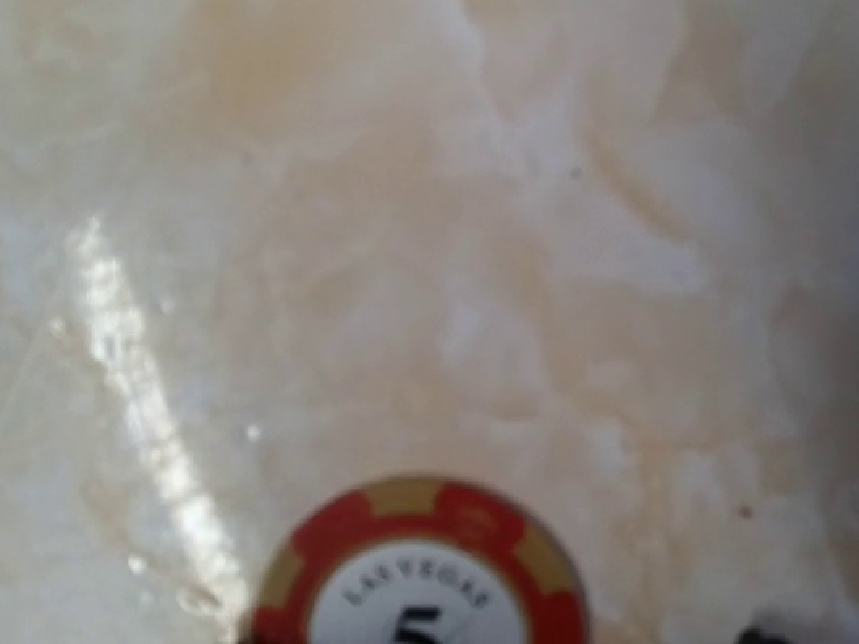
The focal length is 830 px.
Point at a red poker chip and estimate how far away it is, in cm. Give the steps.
Pixel: (410, 559)
Edges: (275, 560), (570, 560)
Size in pixels = 570 - 275 = 295 px
Actual size: about 3.6 cm
Depth = focal length * actual size / size in pixels = 830 * 3.6 / 295 = 10.1 cm
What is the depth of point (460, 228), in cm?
9.9
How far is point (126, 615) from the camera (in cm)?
9.6
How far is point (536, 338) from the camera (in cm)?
9.8
